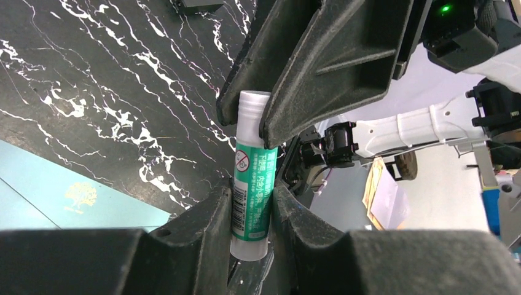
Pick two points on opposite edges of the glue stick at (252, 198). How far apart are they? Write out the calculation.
Real span ≈ 7.9 cm
Endpoints: (248, 261), (260, 91)
Apparent span = √((260 - 248)² + (261 - 91)²) = 170 px
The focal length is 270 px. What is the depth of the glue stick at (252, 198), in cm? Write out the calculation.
Depth = focal length · real span / apparent span = 270 · 7.9 / 170 = 12.5 cm
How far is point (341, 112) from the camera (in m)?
0.130
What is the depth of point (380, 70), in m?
0.134
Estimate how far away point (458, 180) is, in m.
2.408
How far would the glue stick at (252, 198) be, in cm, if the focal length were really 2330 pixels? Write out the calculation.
Depth = focal length · real span / apparent span = 2330 · 7.9 / 170 = 108.3 cm
